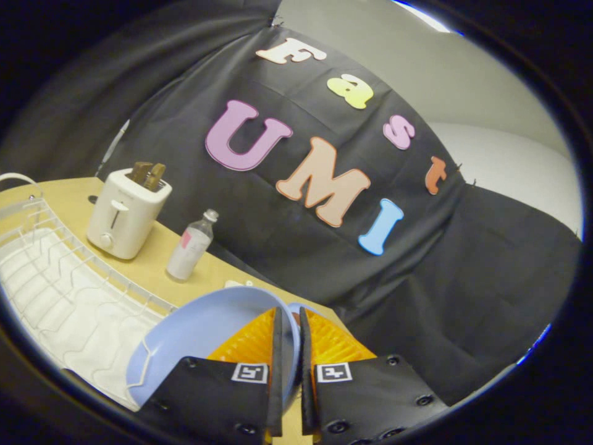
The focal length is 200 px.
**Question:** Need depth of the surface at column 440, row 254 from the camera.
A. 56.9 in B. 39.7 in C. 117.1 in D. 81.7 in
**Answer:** B

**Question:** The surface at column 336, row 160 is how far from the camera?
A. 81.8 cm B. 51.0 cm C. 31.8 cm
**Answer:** A

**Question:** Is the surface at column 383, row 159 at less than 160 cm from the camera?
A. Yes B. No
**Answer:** A

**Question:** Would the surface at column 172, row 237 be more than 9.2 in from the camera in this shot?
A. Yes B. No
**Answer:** A

